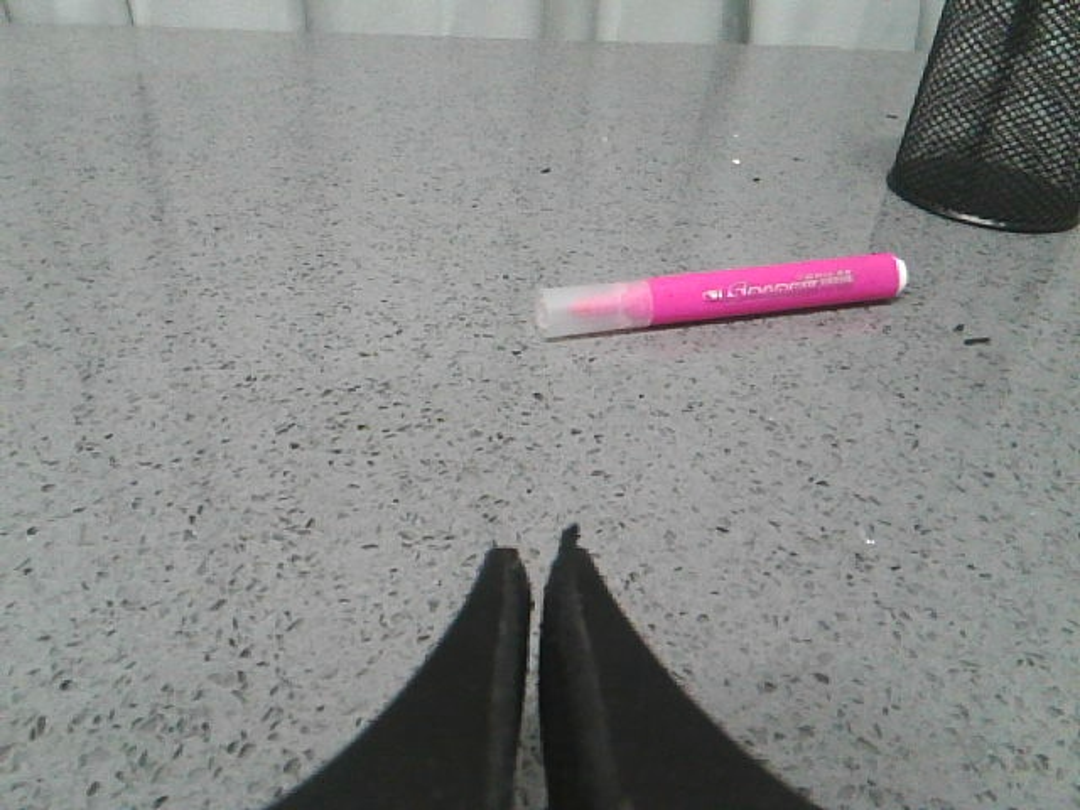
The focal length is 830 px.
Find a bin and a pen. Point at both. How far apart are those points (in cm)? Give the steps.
Bin: at (996, 118), depth ≈ 33.3 cm
Pen: at (726, 296), depth ≈ 26.7 cm
Difference in the image plane ≈ 14.3 cm
Depth difference = 33.3 - 26.7 = 6.6 cm
Straight-line distance = √(difference in the image plane² + depth difference²) = √(14.3² + 6.6²) = 15.7 cm
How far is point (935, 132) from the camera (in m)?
0.354
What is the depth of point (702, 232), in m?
0.333
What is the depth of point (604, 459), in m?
0.212
